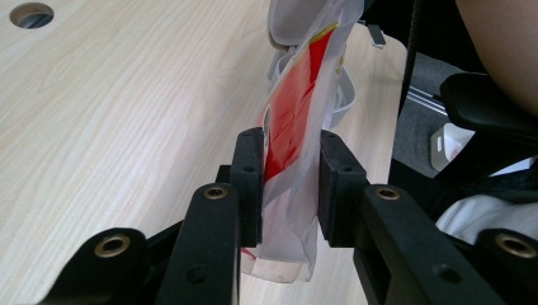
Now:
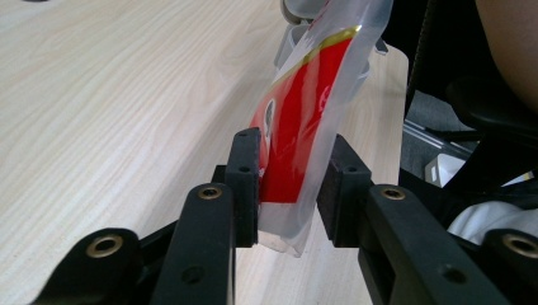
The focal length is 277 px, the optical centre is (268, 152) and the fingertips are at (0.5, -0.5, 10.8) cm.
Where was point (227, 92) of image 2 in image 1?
[224, 109]
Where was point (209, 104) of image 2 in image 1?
[208, 124]
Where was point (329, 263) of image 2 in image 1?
[324, 263]
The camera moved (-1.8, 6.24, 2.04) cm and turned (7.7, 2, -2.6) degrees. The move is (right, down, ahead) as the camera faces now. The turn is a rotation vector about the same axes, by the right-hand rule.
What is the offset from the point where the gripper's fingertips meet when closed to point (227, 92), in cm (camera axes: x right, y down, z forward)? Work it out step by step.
Same point in image 1: (224, 109)
Lens distortion: small
Corrected for the turn = (224, 109) rotated by (-7.7, -2, 2.6) degrees = (216, 144)
Disparity in y = 144 − 92 = 52 px
Pixels from centre = 144 − 152 = -8 px
Depth = (focal length × move down − pixels from centre × move ahead) ÷ disparity = (277 × 6.24 − (-8) × 2.04) ÷ 52 = (1728.48 − (-16.32)) ÷ 52 = 1744.8 ÷ 52 = 33.6 cm
Right of the camera = (x − centre x) × depth ÷ focal length = (227 − 268) × 33.6 ÷ 277 = -5.0 cm
Down from the camera = (y − centre y) × depth ÷ focal length = (92 − 152) × 33.6 ÷ 277 = -7.3 cm
From the fingertips = (right, down, depth) − fingertips = (-5.0, -7.3, 33.6) − (0.5, -0.5, 10.8) = (-5.5, -6.8, 22.8) cm
Is that point where the fingertips would close? no
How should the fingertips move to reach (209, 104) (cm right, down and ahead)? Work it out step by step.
Same point in image 1: (208, 124)
Lens distortion: small
Corrected for the turn = (208, 124) rotated by (-7.7, -2, 2.6) degrees = (199, 158)
Disparity in y = 158 − 104 = 54 px
Pixels from centre = 158 − 152 = 6 px
Depth = (focal length × move down − pixels from centre × move ahead) ÷ disparity = (277 × 6.24 − 6 × 2.04) ÷ 54 = (1728.48 − 12.24) ÷ 54 = 1716.24 ÷ 54 = 31.8 cm
Right of the camera = (x − centre x) × depth ÷ focal length = (209 − 268) × 31.8 ÷ 277 = -6.8 cm
Down from the camera = (y − centre y) × depth ÷ focal length = (104 − 152) × 31.8 ÷ 277 = -5.5 cm
From the fingertips = (right, down, depth) − fingertips = (-6.8, -5.5, 31.8) − (0.5, -0.5, 10.8) = (-7.3, -5.0, 21.0) cm
Is that point where the fingertips would close? no
